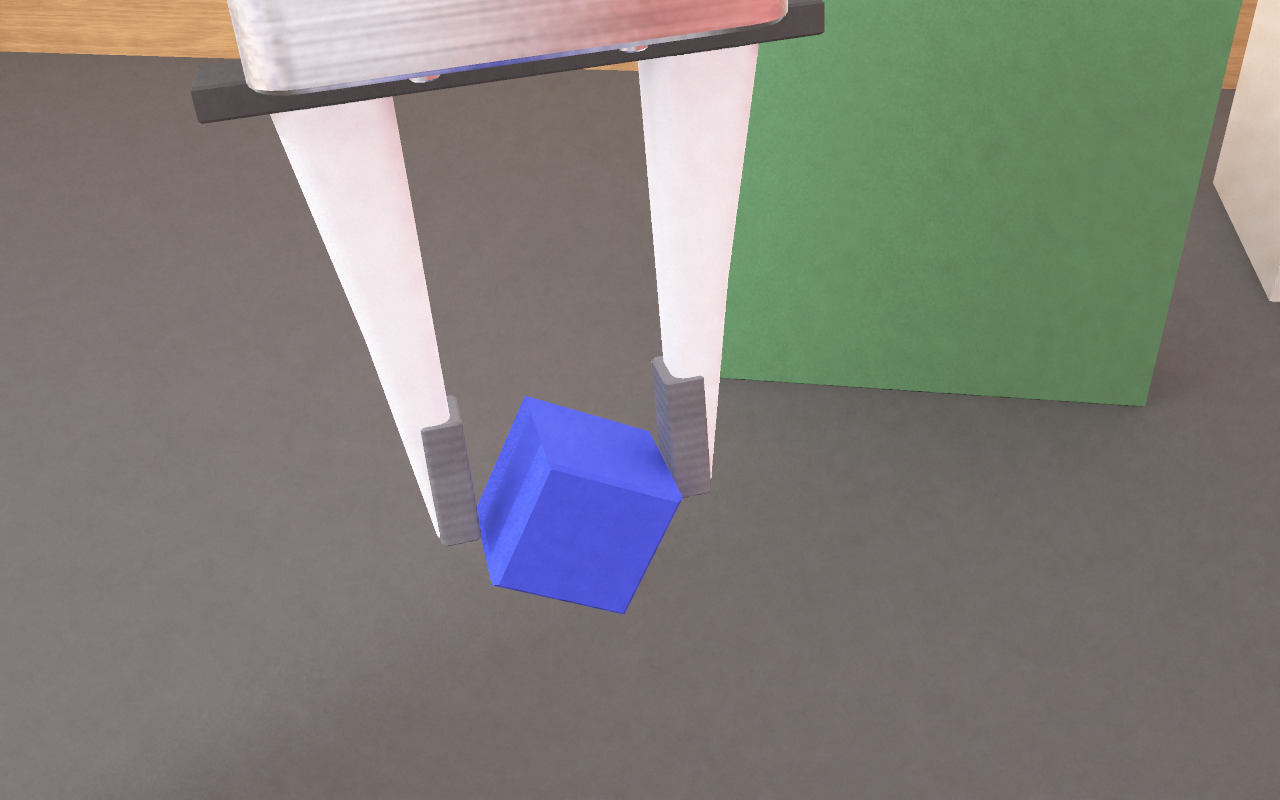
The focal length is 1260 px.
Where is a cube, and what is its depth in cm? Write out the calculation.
Position in the image: (575, 507)
Opposite edges: (552, 598), (603, 418)
Size in pixels = sqrt((603 - 552)^2 + (598 - 418)^2) = 187 px
True size: about 4.0 cm
Depth = focal length * true size / size in pixels = 1260 * 4.0 / 187 = 27.0 cm
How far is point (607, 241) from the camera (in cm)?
234.2
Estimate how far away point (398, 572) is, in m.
1.61
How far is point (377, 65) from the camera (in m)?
0.19
